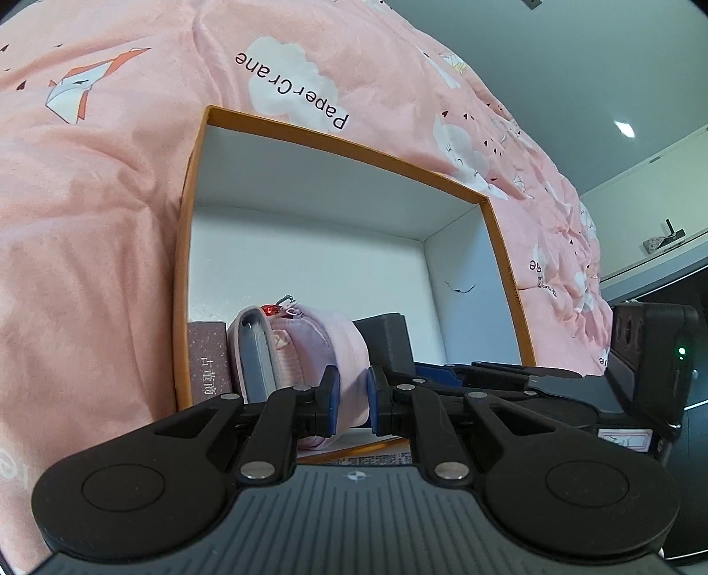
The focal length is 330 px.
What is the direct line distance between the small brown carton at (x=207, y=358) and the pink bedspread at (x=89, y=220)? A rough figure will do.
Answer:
Approximately 5 inches.
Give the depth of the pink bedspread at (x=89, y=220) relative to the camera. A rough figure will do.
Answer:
Approximately 6 inches.
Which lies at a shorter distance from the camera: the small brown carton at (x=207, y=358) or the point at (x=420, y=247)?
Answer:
The small brown carton at (x=207, y=358).
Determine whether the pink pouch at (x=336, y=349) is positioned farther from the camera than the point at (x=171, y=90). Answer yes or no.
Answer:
No.
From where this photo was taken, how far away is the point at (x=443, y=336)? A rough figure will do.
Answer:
Approximately 15 inches.
